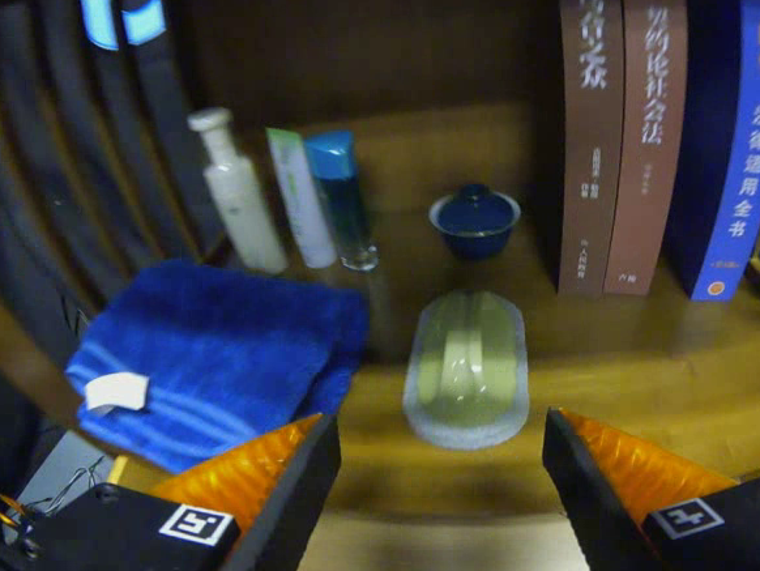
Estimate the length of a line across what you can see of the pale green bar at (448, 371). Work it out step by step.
True size: about 7.1 cm
Edges: (406, 371), (528, 371)
Size in the image = 528 - 406 = 122 px
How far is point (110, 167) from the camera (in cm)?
26.9
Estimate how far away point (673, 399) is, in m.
0.227
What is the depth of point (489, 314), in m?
0.257
